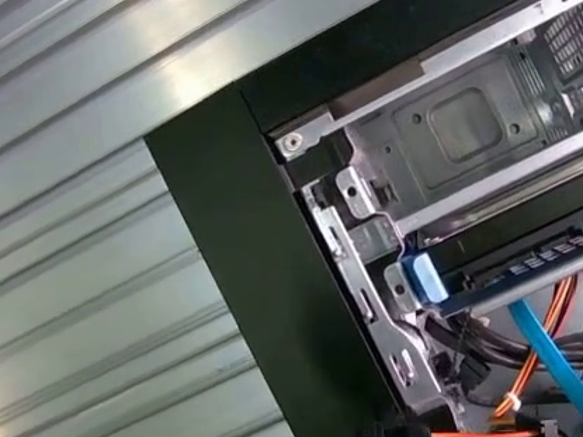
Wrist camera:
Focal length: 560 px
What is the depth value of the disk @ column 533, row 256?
6.9 in
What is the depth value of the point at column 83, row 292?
15.3 in
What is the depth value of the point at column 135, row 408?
15.1 in
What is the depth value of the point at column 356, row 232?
7.5 in
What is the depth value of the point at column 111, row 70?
14.8 in
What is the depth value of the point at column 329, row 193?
7.2 in
